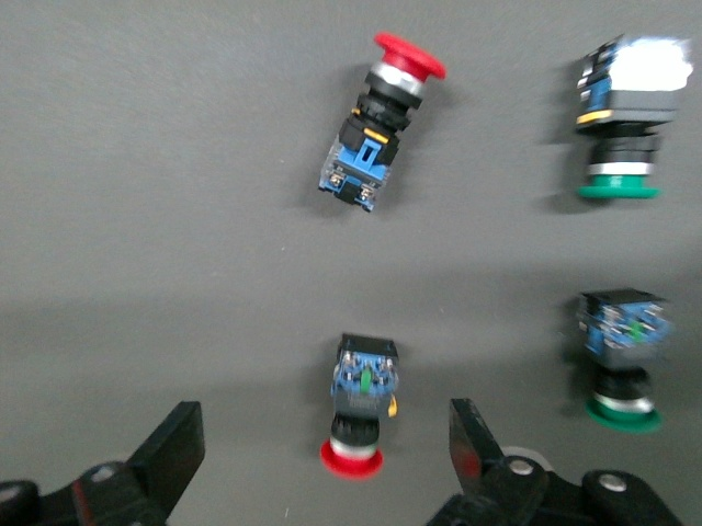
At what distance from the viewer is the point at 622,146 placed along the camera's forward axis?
221mm

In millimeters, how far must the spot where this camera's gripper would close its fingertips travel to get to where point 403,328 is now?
116

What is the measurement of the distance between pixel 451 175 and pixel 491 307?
3.39 inches

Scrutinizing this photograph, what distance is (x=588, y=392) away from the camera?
11.07 inches

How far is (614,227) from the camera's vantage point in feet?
0.84

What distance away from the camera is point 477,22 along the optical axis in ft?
0.76

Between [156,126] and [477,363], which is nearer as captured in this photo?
[156,126]

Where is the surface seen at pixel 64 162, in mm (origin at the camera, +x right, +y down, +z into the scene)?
(-169, -61, 245)

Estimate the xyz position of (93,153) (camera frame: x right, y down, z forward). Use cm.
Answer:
(-15.1, -6.6, 24.4)

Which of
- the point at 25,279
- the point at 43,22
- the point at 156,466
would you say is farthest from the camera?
the point at 25,279

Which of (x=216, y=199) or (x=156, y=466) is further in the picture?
(x=216, y=199)

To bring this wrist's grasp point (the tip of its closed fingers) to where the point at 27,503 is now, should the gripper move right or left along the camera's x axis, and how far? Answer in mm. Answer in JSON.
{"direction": "left", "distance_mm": 63}

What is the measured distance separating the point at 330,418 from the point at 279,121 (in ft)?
0.62

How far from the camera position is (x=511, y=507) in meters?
0.09

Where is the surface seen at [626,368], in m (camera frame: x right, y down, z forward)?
(0.162, 0.060, 0.251)

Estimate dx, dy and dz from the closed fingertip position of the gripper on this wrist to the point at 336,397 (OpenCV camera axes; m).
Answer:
(0.000, 0.014, 0.084)

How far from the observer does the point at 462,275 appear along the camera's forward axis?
0.26m

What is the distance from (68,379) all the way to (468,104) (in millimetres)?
304

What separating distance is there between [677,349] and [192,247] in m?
0.32

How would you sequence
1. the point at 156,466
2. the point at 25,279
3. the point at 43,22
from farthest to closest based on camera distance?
1. the point at 25,279
2. the point at 43,22
3. the point at 156,466

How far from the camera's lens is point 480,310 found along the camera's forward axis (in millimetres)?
267

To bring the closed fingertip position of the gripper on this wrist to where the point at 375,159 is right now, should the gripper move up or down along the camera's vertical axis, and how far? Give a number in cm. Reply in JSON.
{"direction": "up", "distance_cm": 11.5}

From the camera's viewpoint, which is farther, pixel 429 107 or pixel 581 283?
pixel 581 283

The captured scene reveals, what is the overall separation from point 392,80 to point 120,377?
246 millimetres

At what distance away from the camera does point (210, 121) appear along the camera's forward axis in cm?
24.1

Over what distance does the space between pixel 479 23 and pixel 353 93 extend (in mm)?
78

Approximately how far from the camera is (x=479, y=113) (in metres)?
0.24
